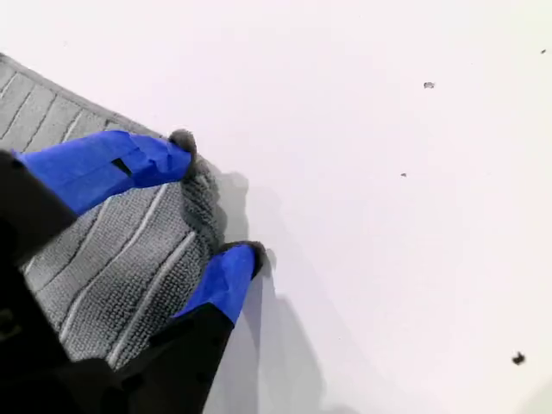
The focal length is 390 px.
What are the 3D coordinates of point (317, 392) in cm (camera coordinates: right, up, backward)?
(1.3, -6.5, -13.6)

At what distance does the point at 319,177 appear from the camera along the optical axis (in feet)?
0.486

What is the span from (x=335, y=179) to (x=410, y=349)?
64 mm

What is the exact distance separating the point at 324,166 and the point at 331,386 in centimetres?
7.9

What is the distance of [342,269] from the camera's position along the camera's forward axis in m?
0.140

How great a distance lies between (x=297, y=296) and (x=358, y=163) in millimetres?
54

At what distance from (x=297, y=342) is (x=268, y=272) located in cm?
2.7

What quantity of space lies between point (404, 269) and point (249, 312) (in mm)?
59

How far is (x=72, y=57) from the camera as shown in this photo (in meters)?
0.190

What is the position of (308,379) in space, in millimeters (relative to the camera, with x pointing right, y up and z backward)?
(10, -61, -138)

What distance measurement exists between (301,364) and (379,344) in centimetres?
2.9

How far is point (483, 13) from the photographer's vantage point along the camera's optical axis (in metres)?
0.142

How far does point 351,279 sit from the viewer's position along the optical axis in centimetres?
13.9

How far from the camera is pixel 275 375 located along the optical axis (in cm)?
14.2

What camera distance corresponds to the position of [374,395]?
130 millimetres

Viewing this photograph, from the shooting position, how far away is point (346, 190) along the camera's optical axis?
14.5 centimetres

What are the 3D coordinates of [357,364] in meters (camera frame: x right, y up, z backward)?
(0.027, -0.054, -0.134)

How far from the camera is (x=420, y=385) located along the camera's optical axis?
126 mm
